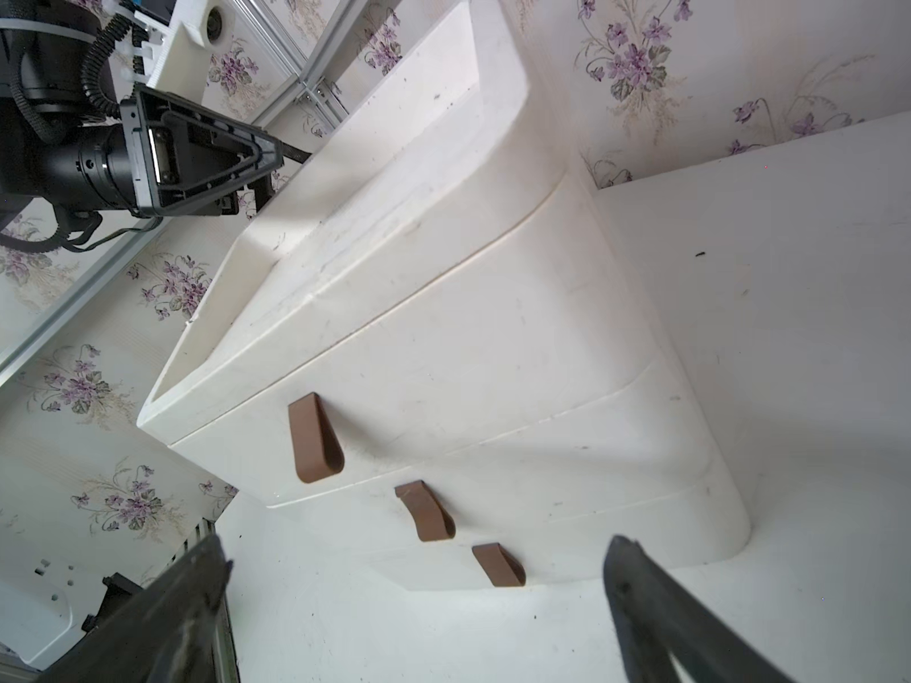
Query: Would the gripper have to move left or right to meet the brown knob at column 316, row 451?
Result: left
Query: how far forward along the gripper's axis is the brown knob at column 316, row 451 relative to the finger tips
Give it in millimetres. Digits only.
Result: 55
